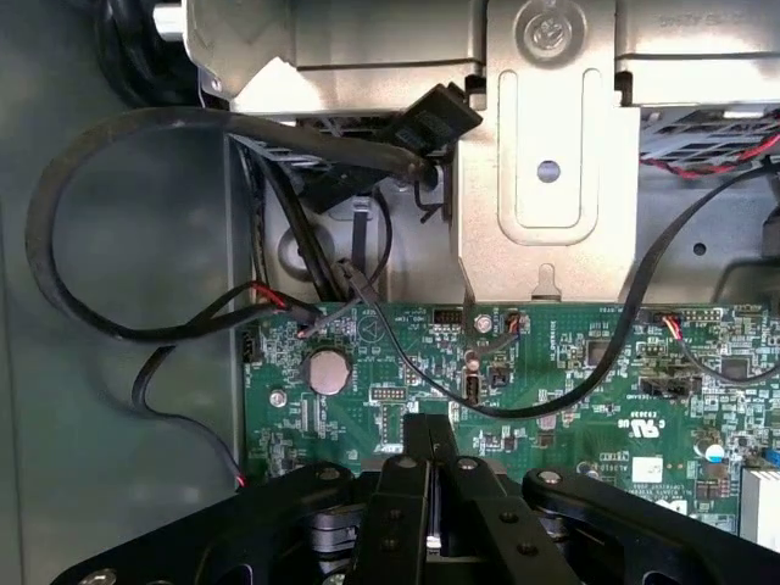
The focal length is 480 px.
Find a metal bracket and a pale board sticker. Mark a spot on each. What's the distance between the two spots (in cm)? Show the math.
Metal bracket: pixel (695, 18), depth ≈ 12.5 cm
Pale board sticker: pixel (646, 468), depth ≈ 21.5 cm
Difference in the image plane ≈ 15.5 cm
Depth difference = 21.5 - 12.5 = 9.0 cm
Distance = √(difference in the image plane² + depth difference²) = √(15.5² + 9.0²) = 17.9 cm
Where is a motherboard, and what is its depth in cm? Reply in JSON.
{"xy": [585, 367], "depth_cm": 21.3}
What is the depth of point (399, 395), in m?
0.220
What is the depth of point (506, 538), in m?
0.078
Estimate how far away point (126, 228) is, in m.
0.145
